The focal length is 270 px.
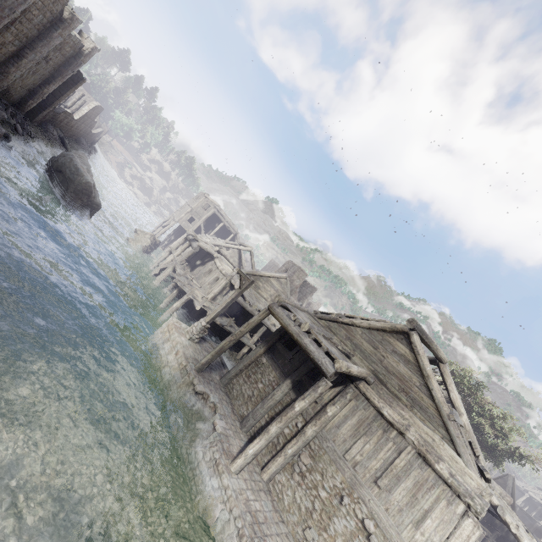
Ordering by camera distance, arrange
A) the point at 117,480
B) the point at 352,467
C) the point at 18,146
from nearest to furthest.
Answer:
the point at 117,480
the point at 352,467
the point at 18,146

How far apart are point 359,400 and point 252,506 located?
5214mm

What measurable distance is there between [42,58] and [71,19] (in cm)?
423

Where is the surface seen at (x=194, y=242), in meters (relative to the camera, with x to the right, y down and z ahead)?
(-7.30, -2.70, 25.83)

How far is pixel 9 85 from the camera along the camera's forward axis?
2123 cm

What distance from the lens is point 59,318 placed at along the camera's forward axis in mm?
10461

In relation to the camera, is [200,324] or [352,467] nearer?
[352,467]

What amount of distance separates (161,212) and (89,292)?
6422 centimetres

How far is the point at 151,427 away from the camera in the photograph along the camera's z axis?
967 centimetres

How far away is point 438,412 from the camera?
937 cm

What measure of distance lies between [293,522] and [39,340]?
10.6 m

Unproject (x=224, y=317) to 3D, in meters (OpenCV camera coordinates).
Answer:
(-3.81, 3.81, 22.36)

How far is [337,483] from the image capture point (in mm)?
9586

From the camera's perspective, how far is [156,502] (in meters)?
7.60

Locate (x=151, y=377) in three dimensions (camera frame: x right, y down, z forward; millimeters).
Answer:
(-5330, 4728, 12055)

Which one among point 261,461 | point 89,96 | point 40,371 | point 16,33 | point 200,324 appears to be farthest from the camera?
point 89,96

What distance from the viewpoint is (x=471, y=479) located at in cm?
811

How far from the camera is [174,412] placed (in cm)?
1112

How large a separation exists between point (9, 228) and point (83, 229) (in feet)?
27.1

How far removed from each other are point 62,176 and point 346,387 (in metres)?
25.5

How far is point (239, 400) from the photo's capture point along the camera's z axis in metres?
13.4

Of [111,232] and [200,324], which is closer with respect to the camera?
[200,324]

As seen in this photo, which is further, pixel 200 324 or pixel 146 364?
pixel 200 324
